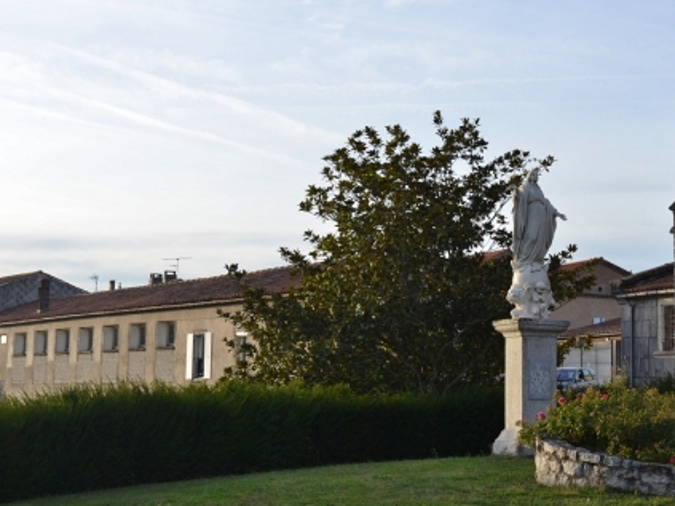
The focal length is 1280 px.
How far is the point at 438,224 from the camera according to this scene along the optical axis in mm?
26258

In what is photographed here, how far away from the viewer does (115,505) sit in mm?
16226

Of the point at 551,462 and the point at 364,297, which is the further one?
the point at 364,297

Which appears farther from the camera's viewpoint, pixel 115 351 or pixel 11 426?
pixel 115 351

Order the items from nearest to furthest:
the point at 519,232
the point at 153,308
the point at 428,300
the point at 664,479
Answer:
1. the point at 664,479
2. the point at 519,232
3. the point at 428,300
4. the point at 153,308

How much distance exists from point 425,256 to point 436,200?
1.23m

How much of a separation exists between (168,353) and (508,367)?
32.8 m

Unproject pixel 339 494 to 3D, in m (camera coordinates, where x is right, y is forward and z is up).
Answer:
(0.02, 14.91, -2.77)

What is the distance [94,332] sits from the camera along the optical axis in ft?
180

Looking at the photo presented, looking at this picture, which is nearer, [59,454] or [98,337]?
[59,454]

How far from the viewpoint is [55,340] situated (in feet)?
190

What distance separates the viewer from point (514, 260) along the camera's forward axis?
18.7 metres

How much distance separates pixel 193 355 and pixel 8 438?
29484 millimetres

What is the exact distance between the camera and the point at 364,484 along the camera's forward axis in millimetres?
15653

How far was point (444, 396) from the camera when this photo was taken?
23.3 m

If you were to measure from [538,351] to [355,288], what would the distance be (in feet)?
29.1

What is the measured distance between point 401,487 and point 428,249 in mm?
11401

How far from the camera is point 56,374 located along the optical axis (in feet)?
188

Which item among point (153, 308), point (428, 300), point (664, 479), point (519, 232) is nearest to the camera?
point (664, 479)

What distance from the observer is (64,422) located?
64.8ft

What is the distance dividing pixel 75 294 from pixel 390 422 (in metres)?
46.3

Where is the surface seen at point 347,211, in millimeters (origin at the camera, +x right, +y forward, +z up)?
(204, 27021, 872)

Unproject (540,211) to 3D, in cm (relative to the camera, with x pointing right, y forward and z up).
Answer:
(296, 1864, 61)
